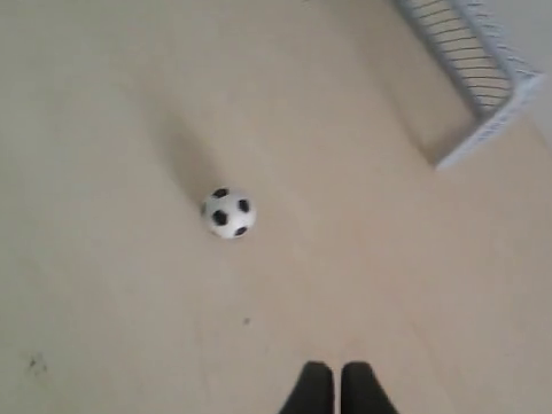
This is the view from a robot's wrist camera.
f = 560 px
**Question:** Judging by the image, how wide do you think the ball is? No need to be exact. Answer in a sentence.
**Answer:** The ball is approximately 3 centimetres in width.

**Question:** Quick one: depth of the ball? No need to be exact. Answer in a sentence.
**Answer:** The camera sees the ball at a depth of 37 centimetres.

